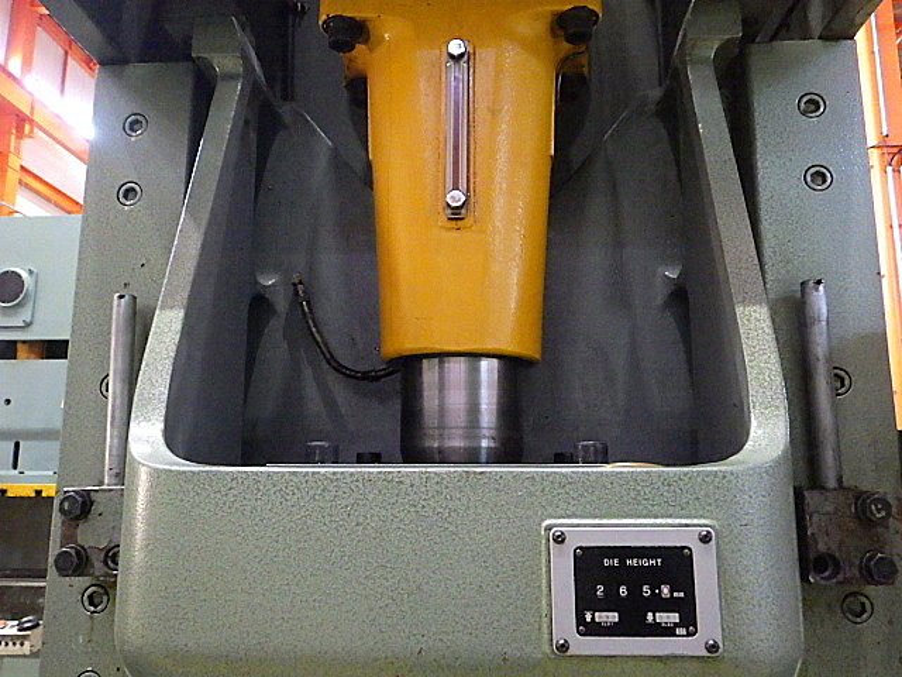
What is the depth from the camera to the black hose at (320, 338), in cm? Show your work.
Edge pixels: (292, 278), (394, 375)
Actual span parallel to the image plane ≈ 15.6 cm
Span in pixels = √((394 − 292)² + (375 − 278)²) = 141 px
Focal length ≈ 730 px
Distance = focal length × actual span ÷ span in pixels = 730 × 15.6 ÷ 141 = 80.8 cm
